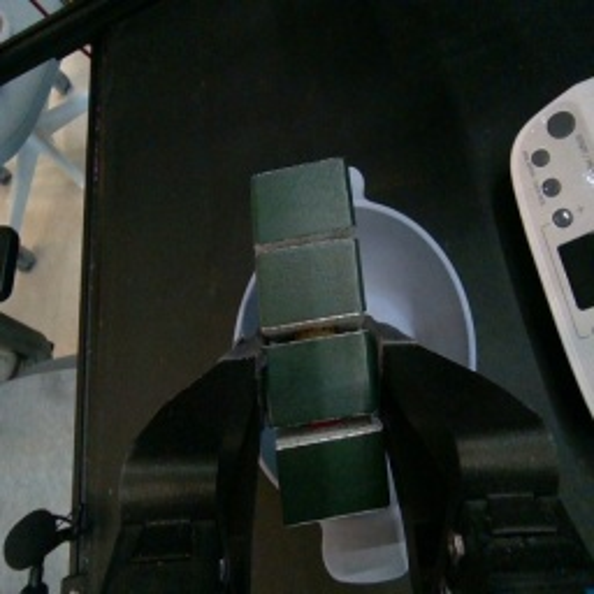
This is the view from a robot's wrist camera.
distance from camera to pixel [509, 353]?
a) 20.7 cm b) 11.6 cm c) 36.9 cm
a
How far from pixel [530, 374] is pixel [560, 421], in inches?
0.9 in.
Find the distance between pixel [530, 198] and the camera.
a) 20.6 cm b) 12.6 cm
a
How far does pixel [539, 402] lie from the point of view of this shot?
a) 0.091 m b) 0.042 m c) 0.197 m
c
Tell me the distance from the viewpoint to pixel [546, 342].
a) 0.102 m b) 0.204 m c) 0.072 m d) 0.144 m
b
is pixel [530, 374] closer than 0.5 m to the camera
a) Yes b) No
a
